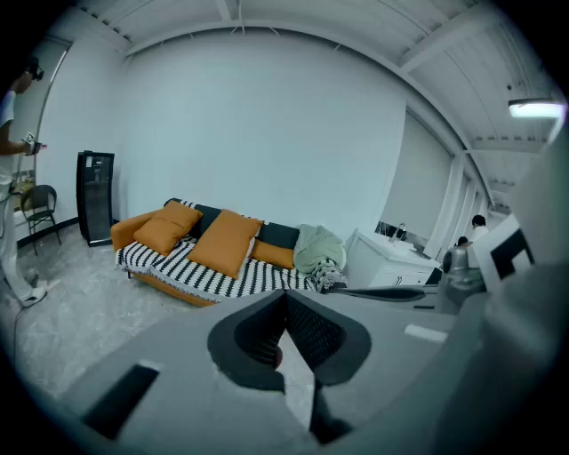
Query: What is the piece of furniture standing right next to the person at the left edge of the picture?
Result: A dark chair
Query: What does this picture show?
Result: It shows a fisheye view past a gripper's jaws into a pale room with a sofa, a white cabinet and a person standing on the left.
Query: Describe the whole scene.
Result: A wide, round fisheye view shows a room with pale walls, a grey floor and a beamed ceiling. A sofa with orange cushions and a black and white striped cover stands against the far wall, with a person at the left edge and a white cabinet to the right. Dark gripper jaws fill the bottom centre of the view.
Query: What's the camera's distance to pixel (271, 160) in centimeters?
Result: 108.7 centimetres
Query: Answer this for the image: pixel (218, 257) closer to the camera than pixel (261, 138)?
Result: Yes
Query: Pixel (183, 253) — depth in centimeters?
Result: 83.8 centimetres
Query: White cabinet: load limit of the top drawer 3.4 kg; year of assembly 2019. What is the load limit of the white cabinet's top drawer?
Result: The load limit of the top drawer is 3.4 kg.
Query: Is the distance from the camera to pixel (284, 139) smaller than the distance from the camera to the large pillow near (224, 242)?
Result: No
